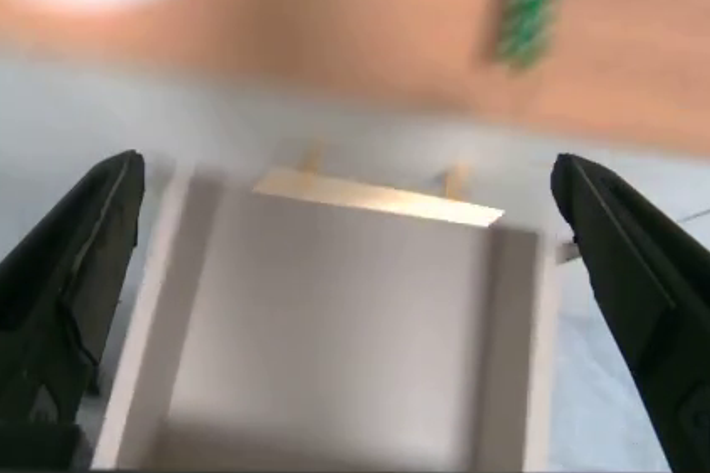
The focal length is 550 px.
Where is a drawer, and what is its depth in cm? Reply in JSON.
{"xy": [341, 339], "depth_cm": 60.3}
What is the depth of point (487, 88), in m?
0.24
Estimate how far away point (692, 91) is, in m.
0.24
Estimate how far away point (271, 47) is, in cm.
24.5
